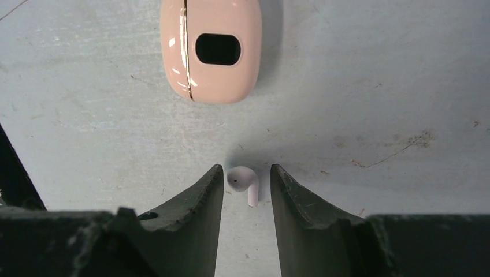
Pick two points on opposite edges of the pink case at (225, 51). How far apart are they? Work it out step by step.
Real size ≈ 4.3 cm
Endpoints: (162, 51), (260, 51)
Apparent size = 260 - 162 = 98 px
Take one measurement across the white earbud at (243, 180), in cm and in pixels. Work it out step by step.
Real size ≈ 2.6 cm
Endpoints: (230, 168), (258, 195)
Apparent size = √((258 - 230)² + (195 - 168)²) = 39 px
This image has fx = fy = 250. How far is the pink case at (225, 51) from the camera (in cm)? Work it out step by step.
Distance = focal length · real size / apparent size = 250 · 4.3 / 98 = 11.0 cm
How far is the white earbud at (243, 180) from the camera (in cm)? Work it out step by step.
Distance = focal length · real size / apparent size = 250 · 2.6 / 39 = 16.7 cm
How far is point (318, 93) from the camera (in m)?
0.13
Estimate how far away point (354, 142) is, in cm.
13.5
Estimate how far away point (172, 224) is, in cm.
6.4
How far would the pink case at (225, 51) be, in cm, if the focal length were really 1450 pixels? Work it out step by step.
Distance = focal length · real size / apparent size = 1450 · 4.3 / 98 = 63.6 cm
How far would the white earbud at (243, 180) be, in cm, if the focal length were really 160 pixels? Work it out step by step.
Distance = focal length · real size / apparent size = 160 · 2.6 / 39 = 10.7 cm
